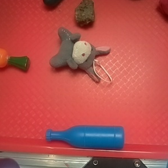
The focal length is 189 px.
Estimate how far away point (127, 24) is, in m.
0.300
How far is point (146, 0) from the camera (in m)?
0.302
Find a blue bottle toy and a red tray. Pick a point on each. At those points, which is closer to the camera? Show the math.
Blue bottle toy: at (86, 135), depth ~ 25.8 cm
Red tray: at (161, 109), depth ~ 28.7 cm
Compare the depths: 25.8 < 28.7
Closer: blue bottle toy
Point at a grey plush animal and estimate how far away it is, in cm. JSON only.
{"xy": [78, 55], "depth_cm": 25.9}
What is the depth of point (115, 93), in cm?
29.1
